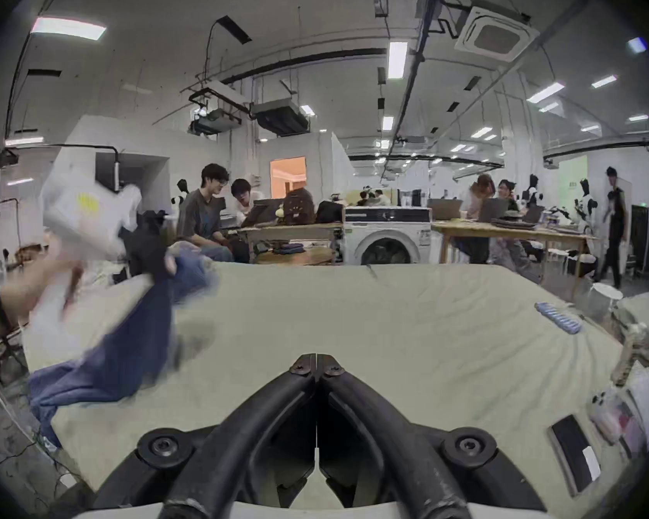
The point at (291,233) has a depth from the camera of 5 feet.
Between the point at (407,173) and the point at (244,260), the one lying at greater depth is the point at (407,173).
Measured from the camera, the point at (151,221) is 12 feet away.
